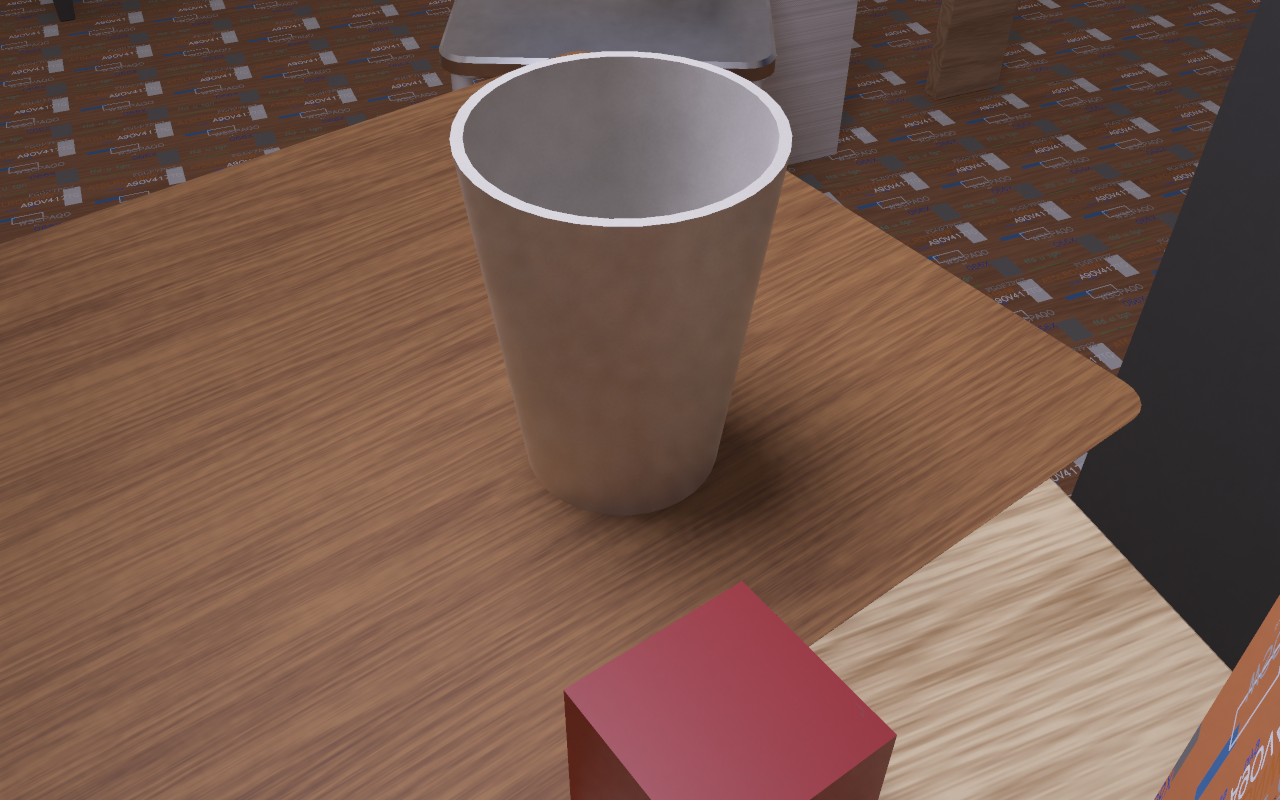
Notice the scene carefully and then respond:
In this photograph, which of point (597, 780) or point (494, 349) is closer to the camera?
point (597, 780)

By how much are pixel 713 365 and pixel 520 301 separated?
53mm

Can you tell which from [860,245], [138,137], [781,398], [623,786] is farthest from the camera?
[138,137]

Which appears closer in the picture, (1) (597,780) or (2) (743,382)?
(1) (597,780)

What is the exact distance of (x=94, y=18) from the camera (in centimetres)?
260.1

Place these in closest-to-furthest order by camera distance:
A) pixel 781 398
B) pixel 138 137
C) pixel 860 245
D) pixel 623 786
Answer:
1. pixel 623 786
2. pixel 781 398
3. pixel 860 245
4. pixel 138 137

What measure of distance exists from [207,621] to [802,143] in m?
1.963

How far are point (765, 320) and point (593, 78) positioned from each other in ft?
0.386

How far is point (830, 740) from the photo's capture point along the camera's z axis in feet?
0.741

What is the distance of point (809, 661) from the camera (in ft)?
0.785

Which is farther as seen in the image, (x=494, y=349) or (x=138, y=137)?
(x=138, y=137)

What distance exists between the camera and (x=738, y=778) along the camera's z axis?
0.220m

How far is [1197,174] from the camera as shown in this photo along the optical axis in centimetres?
65.5

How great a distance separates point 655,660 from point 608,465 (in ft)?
0.271

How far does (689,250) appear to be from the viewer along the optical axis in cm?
25.8

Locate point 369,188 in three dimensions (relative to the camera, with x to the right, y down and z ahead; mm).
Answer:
(-105, -82, 453)

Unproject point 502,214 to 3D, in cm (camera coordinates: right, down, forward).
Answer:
(-3.0, -4.1, 25.9)

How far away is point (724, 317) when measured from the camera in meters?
0.284

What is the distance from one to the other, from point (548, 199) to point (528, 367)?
2.14 inches

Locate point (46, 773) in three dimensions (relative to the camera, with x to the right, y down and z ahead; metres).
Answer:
(-0.138, 0.087, 0.270)

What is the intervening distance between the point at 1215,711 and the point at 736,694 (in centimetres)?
10.5

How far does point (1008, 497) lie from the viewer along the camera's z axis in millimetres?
336

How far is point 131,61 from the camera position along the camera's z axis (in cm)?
245.3
